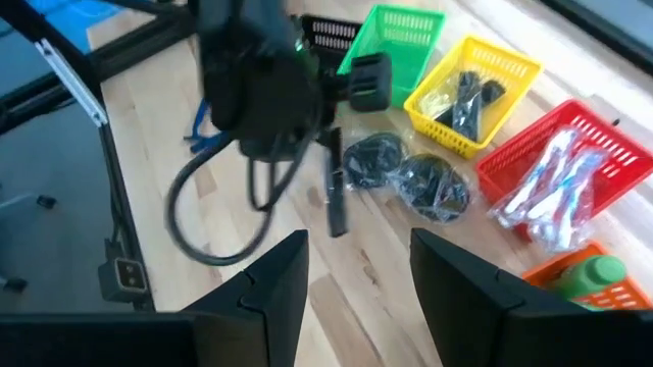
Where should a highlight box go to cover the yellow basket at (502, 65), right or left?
right

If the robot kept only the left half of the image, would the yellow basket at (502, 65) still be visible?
no

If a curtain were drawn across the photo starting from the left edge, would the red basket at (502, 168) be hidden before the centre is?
no

